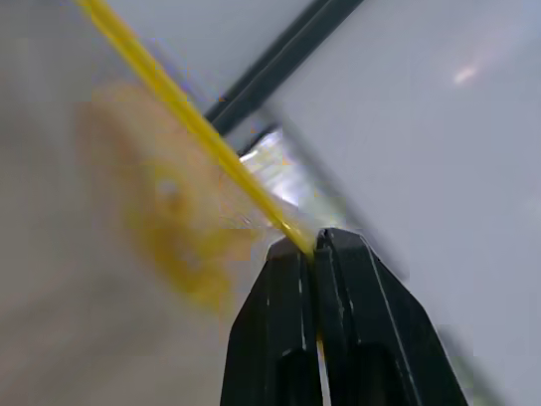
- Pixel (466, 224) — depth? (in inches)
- 22.1 inches
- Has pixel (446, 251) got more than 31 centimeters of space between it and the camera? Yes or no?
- yes
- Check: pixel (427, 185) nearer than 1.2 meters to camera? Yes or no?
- yes
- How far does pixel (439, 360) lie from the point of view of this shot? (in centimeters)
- 6.0 centimeters
